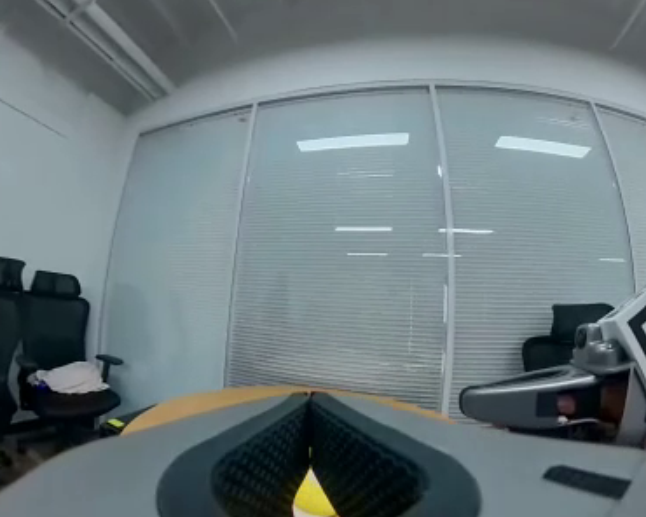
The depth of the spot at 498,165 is 1178 millimeters.
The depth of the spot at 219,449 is 65 millimeters.
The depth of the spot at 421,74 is 1363 millimeters.
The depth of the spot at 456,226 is 1168 millimeters.
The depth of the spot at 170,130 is 1714 millimeters.
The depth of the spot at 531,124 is 1176 millimeters.
